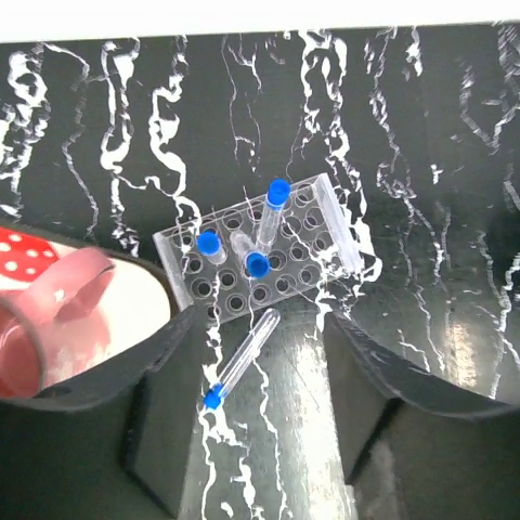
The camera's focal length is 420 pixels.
<question>Starting at the blue cap at <280, 189> and applying the offset to the pink mug twice, on which side of the pink mug do you land, left or right?
[A] right [B] left</question>
<answer>B</answer>
<question>Would moving the gripper rightward in the image take it from the blue cap at <280, 189> toward the pink mug?
[A] yes [B] no</question>
<answer>B</answer>
<question>Were the photo printed and hung upside down on a wall, which of the pink mug or the blue cap at <280, 189> would be seen nearer the ceiling?
[A] the pink mug [B] the blue cap</question>
<answer>A</answer>
<question>If rows were numbered upward starting from the bottom edge, which of the pink mug or the blue cap at <280, 189> would be in a lower-numbered row?
[A] the pink mug [B] the blue cap</question>
<answer>A</answer>
